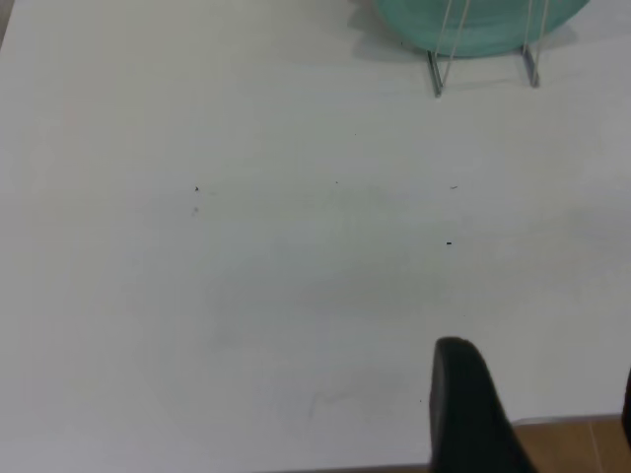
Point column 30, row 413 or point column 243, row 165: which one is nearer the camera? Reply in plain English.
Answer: Of point column 30, row 413 and point column 243, row 165, the shallower in depth is point column 30, row 413.
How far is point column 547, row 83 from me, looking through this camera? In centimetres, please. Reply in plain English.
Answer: The picture puts point column 547, row 83 at a depth of 53.0 cm.
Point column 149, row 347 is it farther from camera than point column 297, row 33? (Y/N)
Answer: N
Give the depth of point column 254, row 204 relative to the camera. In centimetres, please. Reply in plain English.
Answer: Along the camera's viewing axis, point column 254, row 204 is 50.0 cm out.
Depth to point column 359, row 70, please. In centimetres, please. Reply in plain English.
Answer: Seen from the camera, point column 359, row 70 lies at a depth of 55.5 cm.
